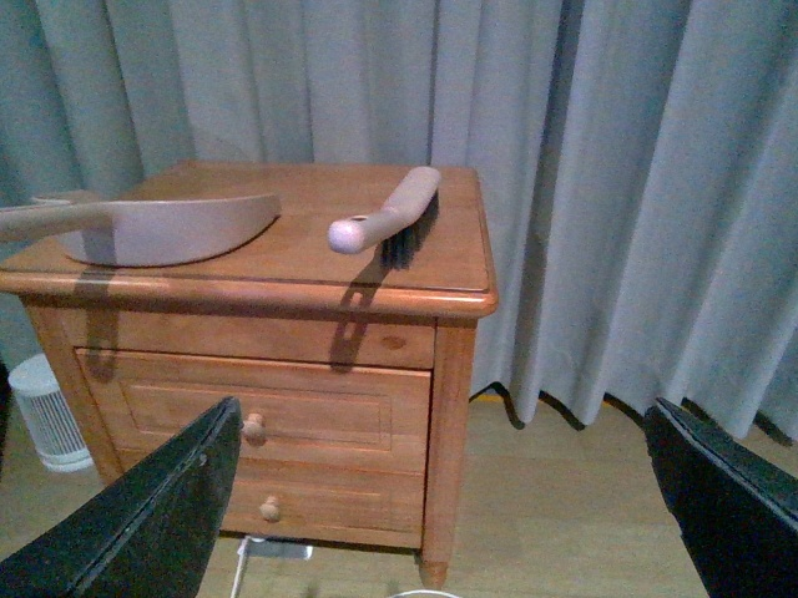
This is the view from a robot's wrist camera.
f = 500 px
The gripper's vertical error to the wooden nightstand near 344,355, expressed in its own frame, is 217 millimeters down.
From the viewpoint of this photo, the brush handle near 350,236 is 298 millimeters away.
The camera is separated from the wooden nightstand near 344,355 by 486 millimeters.
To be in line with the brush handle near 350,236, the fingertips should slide 37 millimeters to the left.
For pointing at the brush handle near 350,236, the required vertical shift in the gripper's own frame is down.
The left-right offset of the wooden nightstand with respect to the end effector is 62 millimeters to the left.
